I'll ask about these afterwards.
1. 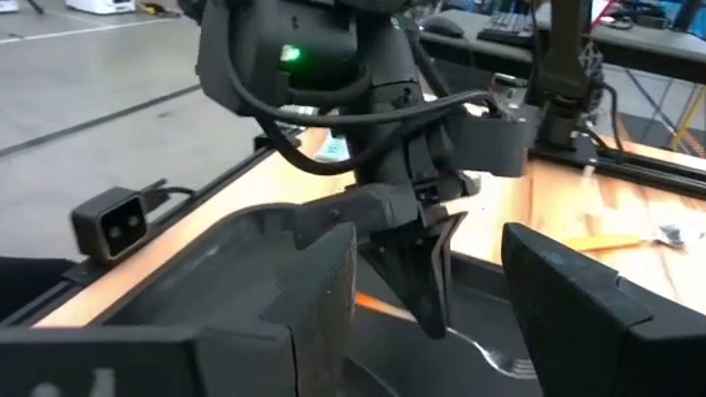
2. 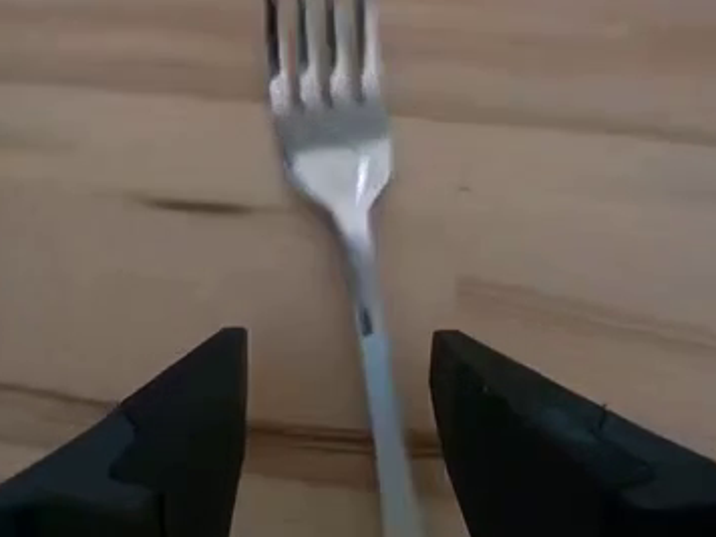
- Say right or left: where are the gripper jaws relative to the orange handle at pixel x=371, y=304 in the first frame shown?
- right
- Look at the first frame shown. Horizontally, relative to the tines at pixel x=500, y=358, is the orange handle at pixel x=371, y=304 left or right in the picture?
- left
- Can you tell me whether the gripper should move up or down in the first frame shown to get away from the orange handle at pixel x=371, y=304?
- up
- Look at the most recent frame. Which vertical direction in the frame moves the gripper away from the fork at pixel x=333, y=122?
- down
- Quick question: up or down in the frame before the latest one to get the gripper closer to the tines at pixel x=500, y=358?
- down
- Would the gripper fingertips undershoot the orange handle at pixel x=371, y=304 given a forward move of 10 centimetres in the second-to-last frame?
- yes
